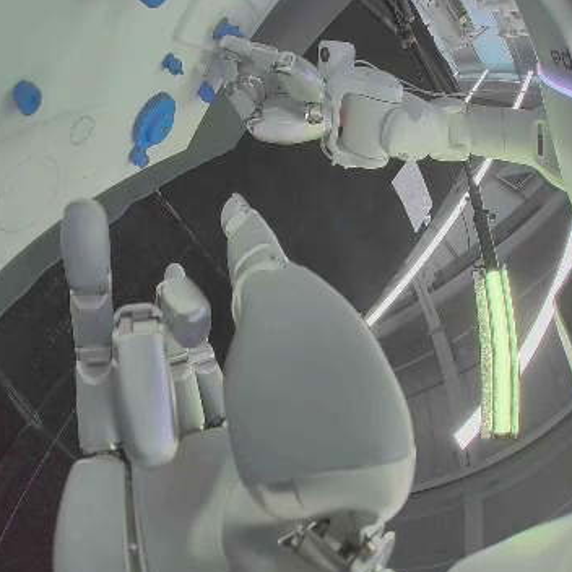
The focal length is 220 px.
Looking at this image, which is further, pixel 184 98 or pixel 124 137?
pixel 184 98

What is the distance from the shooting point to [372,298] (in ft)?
4.247

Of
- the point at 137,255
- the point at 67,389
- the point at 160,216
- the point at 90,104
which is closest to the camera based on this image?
the point at 90,104

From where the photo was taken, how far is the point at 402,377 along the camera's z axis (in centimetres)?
248.2

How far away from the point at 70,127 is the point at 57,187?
53mm

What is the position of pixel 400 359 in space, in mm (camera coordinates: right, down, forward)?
(1424, 699, 2473)

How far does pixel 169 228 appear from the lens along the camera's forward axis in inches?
36.20

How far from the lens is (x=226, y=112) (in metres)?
0.424

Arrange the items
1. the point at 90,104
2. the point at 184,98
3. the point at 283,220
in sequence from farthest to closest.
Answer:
1. the point at 283,220
2. the point at 184,98
3. the point at 90,104

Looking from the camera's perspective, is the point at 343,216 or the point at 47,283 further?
the point at 343,216

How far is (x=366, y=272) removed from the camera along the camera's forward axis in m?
1.229

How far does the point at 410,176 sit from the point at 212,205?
107.5cm

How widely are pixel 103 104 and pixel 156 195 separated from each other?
906 mm

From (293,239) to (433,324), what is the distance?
2.033 meters

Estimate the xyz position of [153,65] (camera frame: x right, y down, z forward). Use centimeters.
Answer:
(-11.5, -17.2, 14.2)

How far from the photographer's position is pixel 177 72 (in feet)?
0.524

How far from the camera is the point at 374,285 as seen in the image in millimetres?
1269

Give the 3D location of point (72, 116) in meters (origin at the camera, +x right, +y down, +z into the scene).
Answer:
(-0.155, -0.109, 0.093)

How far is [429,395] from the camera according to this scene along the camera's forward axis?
2.274 meters

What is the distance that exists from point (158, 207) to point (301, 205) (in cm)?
69.0

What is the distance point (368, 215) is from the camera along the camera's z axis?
3.669 ft

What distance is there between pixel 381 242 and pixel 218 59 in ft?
3.721

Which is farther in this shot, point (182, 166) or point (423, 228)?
point (423, 228)
